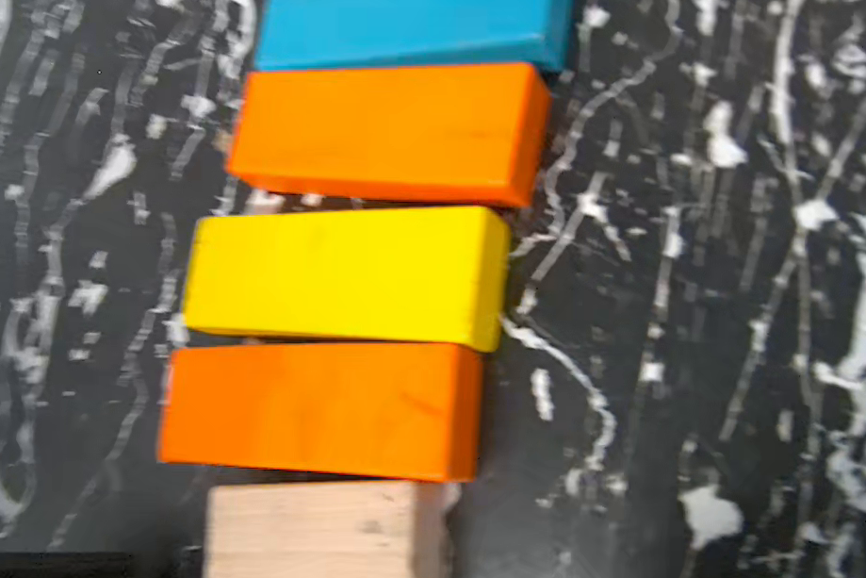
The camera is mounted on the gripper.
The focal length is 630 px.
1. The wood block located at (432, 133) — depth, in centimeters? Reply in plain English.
The camera sees the wood block located at (432, 133) at a depth of 15 centimeters.
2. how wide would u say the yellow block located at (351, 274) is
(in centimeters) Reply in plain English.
To grasp the yellow block located at (351, 274), the gripper must open about 3 centimeters.
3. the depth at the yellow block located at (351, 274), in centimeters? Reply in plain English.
Looking through the camera, the yellow block located at (351, 274) is about 15 centimeters away.
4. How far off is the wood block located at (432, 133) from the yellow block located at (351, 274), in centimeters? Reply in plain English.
The wood block located at (432, 133) lies at a distance from the yellow block located at (351, 274) of about 4 centimeters.
